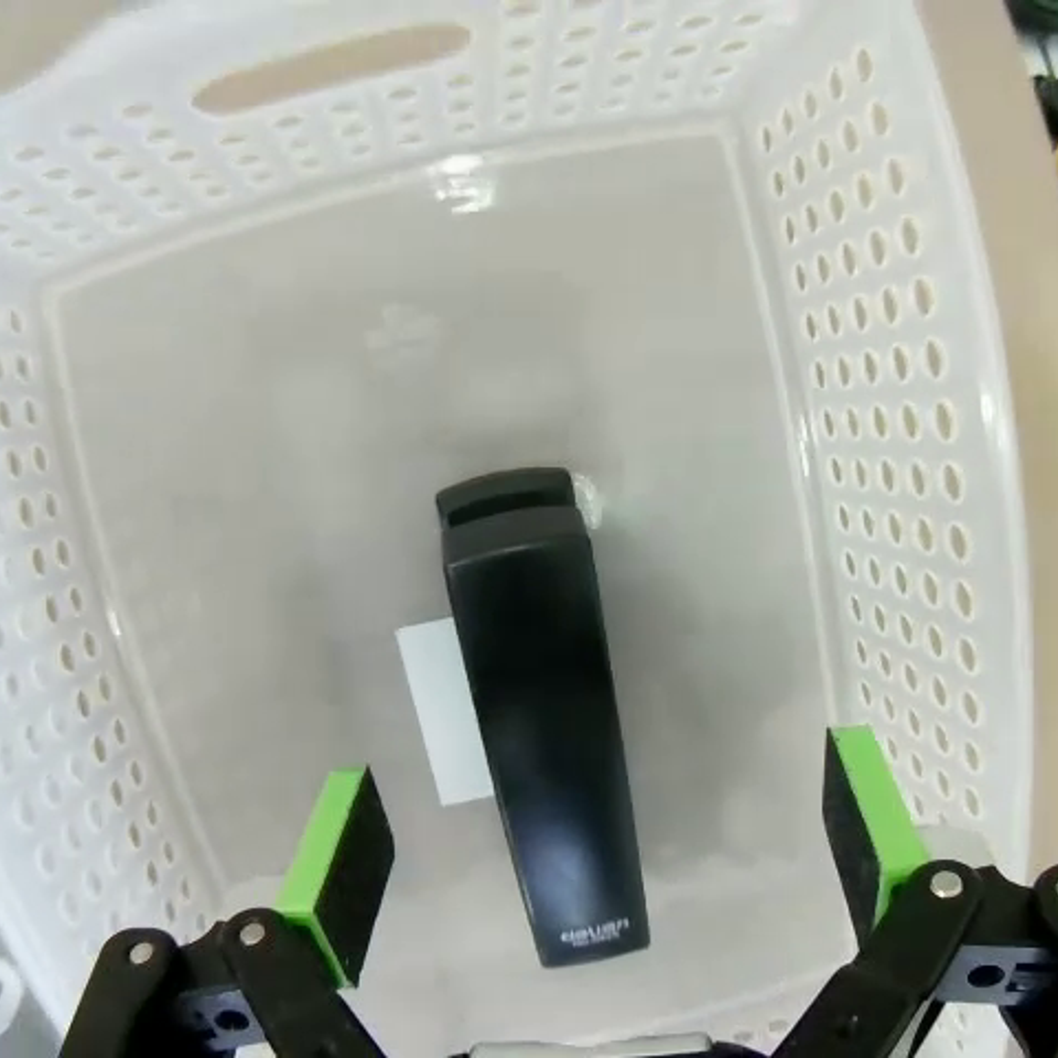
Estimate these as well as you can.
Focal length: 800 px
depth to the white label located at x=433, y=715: 8 in
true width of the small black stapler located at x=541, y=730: 1 in
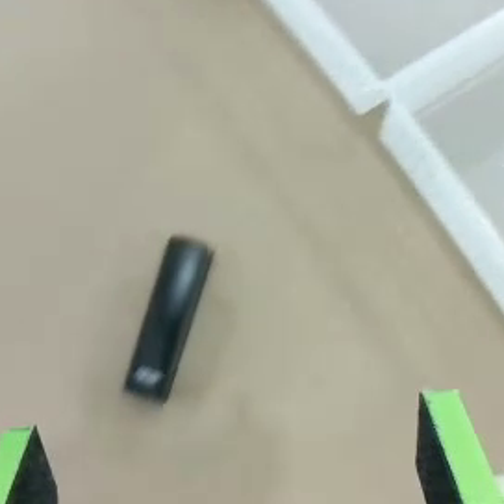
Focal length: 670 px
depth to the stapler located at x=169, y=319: 18 in
